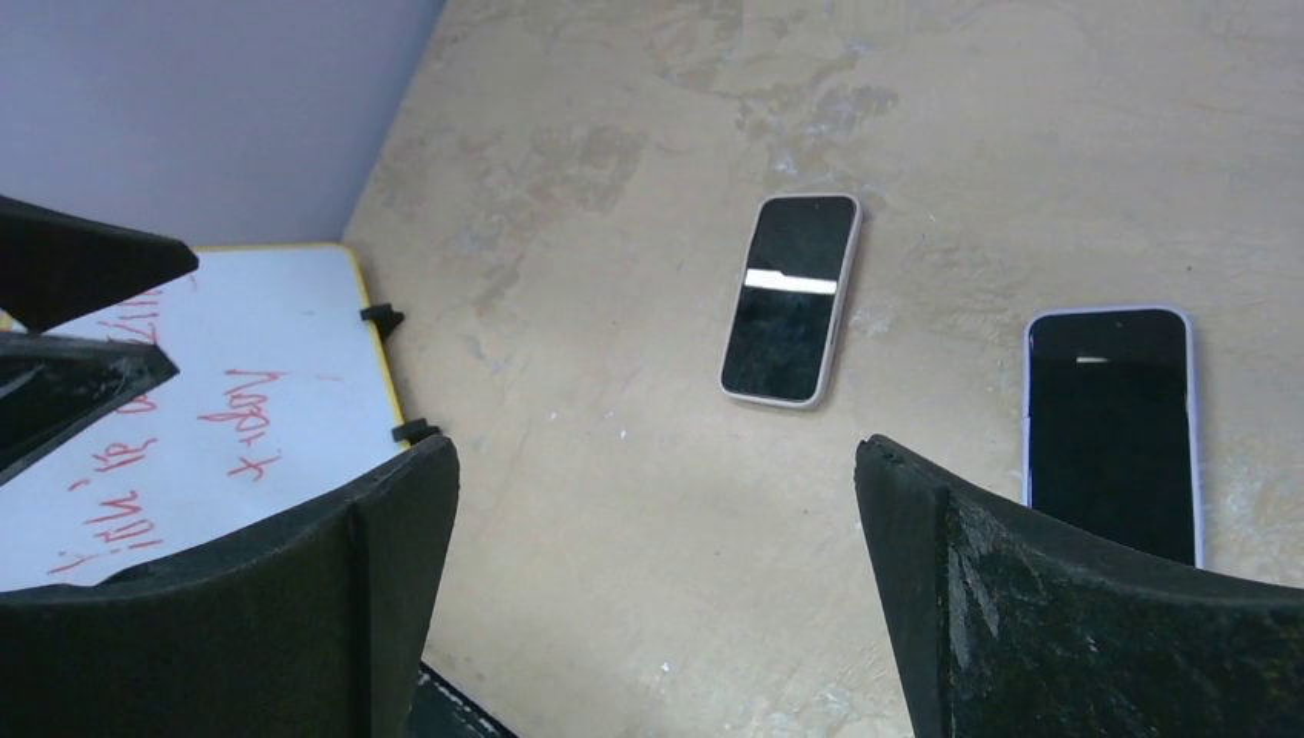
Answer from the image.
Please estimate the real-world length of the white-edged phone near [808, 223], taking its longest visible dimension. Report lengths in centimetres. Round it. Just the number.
15
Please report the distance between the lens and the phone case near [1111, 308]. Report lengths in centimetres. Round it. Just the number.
36
